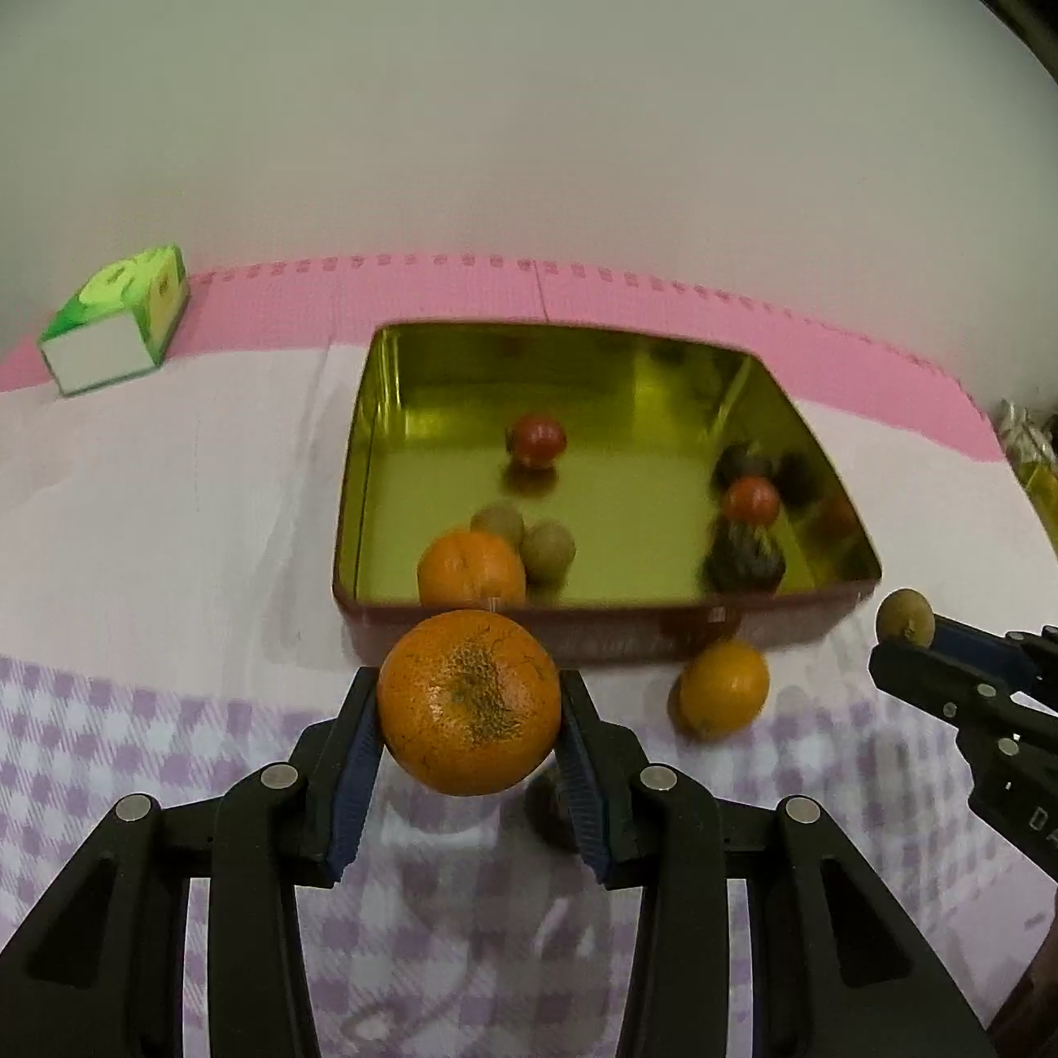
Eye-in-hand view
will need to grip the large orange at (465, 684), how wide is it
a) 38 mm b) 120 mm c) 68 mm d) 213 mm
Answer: a) 38 mm
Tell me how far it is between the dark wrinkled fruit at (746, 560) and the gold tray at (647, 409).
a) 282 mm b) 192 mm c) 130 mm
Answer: c) 130 mm
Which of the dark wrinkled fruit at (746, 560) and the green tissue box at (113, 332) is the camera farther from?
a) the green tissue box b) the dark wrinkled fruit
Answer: a) the green tissue box
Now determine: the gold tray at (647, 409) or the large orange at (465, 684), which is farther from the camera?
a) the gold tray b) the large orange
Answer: a) the gold tray
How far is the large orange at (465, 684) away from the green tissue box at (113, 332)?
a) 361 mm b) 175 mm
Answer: a) 361 mm
